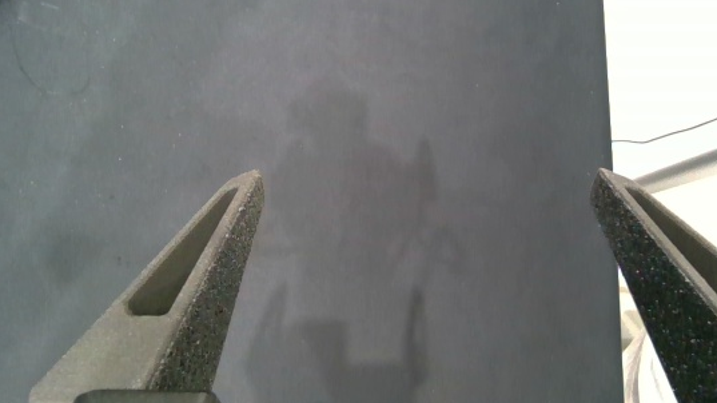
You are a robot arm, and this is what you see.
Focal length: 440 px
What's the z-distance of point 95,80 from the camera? Close to 0.336 m.
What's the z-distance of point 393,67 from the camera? Close to 0.375 m.
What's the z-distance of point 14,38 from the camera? Close to 0.335 m.
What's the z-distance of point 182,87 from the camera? Close to 0.344 m.
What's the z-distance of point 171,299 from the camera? Close to 0.087 m.
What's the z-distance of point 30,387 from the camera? Close to 0.288 m.
